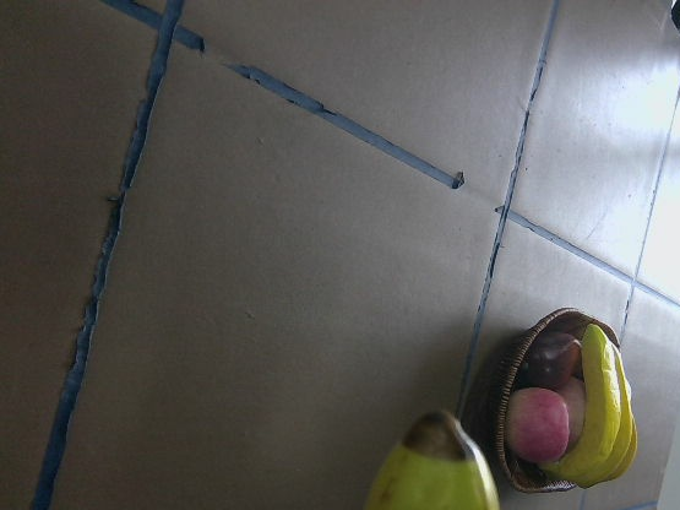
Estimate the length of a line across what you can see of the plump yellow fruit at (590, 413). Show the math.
Actual span ≈ 16.7 cm
Edges: (568, 480), (613, 346)
Apparent span = sqrt((613 - 568)^2 + (480 - 346)^2) = 141 px
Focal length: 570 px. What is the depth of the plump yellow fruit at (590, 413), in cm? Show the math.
Depth = focal length * actual span / apparent span = 570 * 16.7 / 141 = 67.5 cm
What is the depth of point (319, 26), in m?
0.423
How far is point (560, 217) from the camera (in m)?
0.722
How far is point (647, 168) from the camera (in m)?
0.894
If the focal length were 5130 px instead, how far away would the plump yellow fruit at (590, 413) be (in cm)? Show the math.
Depth = focal length * actual span / apparent span = 5130 * 16.7 / 141 = 607.6 cm
